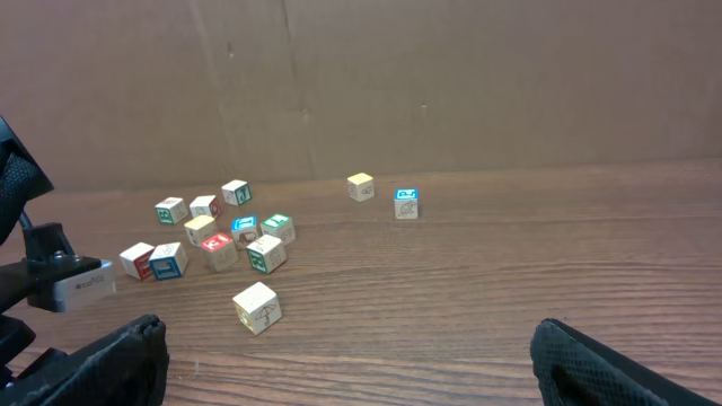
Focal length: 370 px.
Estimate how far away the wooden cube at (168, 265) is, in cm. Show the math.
True size ≈ 3.8 cm
Edges: (165, 245), (171, 277)
Apparent size = √((171 - 165)² + (277 - 245)²) = 33 px
Depth = focal length × true size / apparent size = 370 × 3.8 / 33 = 42.6 cm
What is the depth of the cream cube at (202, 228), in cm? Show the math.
True size ≈ 3.8 cm
Edges: (189, 236), (214, 222)
Apparent size = √((214 - 189)² + (236 - 222)²) = 29 px
Depth = focal length × true size / apparent size = 370 × 3.8 / 29 = 48.5 cm
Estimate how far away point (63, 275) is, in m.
0.248
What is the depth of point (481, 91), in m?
0.554
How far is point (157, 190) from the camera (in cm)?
69.3
